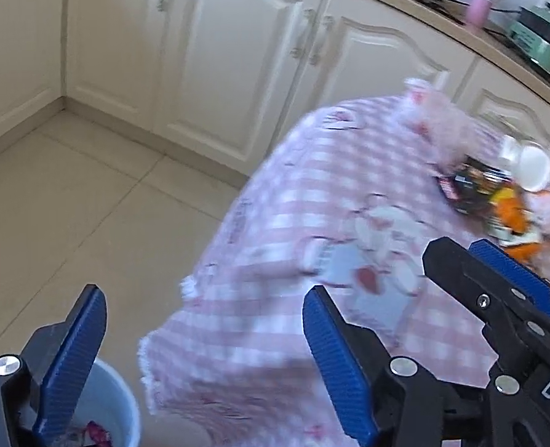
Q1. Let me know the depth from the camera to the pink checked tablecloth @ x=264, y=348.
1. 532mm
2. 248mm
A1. 2. 248mm

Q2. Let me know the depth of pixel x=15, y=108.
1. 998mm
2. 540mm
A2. 1. 998mm

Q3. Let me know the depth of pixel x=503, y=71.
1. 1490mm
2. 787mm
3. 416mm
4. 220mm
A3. 2. 787mm

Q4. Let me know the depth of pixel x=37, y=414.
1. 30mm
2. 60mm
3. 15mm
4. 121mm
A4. 2. 60mm

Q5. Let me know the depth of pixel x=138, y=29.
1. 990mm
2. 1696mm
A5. 1. 990mm

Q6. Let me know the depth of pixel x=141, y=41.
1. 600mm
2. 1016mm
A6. 2. 1016mm

